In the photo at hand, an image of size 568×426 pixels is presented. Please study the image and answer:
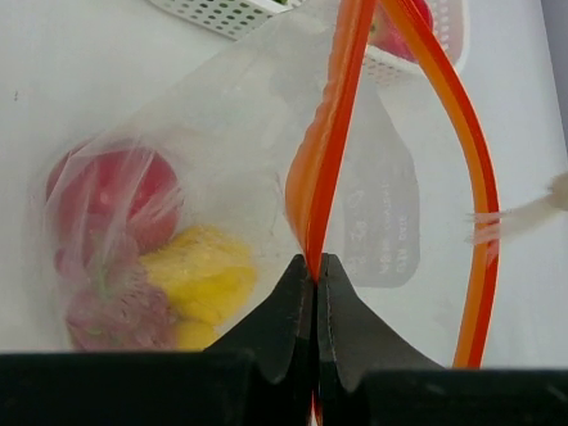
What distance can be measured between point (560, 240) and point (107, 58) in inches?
24.87

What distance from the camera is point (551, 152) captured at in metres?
0.724

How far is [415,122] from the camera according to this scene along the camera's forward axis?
55.2 cm

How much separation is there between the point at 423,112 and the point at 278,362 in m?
0.533

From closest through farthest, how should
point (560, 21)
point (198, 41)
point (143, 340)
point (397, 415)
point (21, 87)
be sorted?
1. point (397, 415)
2. point (143, 340)
3. point (21, 87)
4. point (198, 41)
5. point (560, 21)

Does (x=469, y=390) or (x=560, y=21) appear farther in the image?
(x=560, y=21)

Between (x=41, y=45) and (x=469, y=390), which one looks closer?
(x=469, y=390)

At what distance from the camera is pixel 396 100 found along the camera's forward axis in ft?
1.772

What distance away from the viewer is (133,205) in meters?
0.330

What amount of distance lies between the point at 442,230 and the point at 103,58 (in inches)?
14.81

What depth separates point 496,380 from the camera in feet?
0.107

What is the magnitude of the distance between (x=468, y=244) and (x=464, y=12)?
25.3 centimetres

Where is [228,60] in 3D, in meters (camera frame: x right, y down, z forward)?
(-0.046, -0.126, 0.417)

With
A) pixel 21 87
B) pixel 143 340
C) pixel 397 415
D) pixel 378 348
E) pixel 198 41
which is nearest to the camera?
pixel 397 415

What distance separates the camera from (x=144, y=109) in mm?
373

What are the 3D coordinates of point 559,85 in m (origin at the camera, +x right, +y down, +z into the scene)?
(0.461, -0.214, 0.805)

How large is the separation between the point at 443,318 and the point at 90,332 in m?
0.353

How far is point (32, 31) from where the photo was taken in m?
0.341

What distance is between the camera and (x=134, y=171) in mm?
343

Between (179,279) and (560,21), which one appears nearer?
(179,279)

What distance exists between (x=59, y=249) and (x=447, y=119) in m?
0.448

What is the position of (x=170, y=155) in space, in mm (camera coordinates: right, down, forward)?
(-80, -41, 361)

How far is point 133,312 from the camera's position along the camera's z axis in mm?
312
